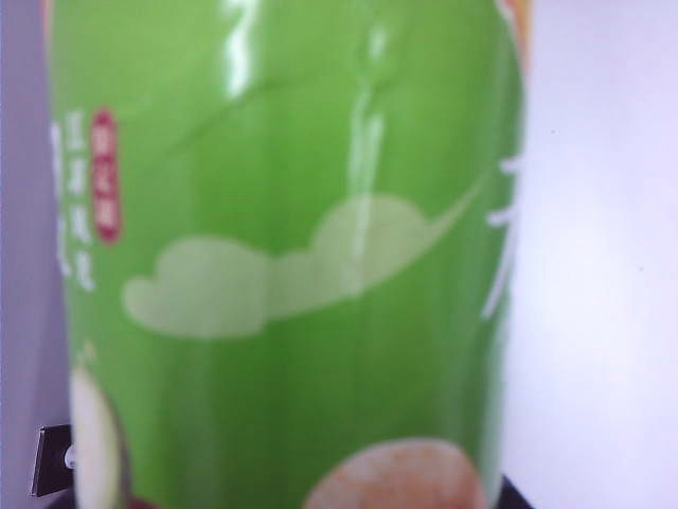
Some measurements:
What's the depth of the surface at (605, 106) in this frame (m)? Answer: 0.258 metres
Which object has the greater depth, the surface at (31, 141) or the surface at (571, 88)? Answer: the surface at (31, 141)
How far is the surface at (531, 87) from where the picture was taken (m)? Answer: 0.272 metres
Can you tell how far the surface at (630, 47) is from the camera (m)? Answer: 0.261 metres
